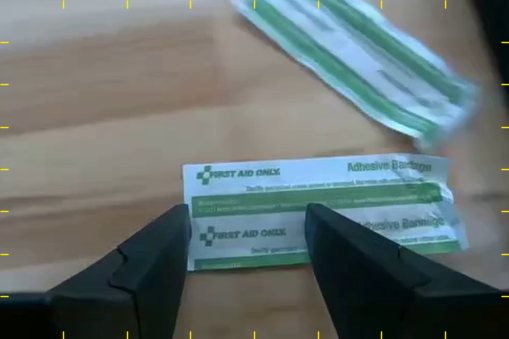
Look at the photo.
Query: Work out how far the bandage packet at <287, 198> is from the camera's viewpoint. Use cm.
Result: 12
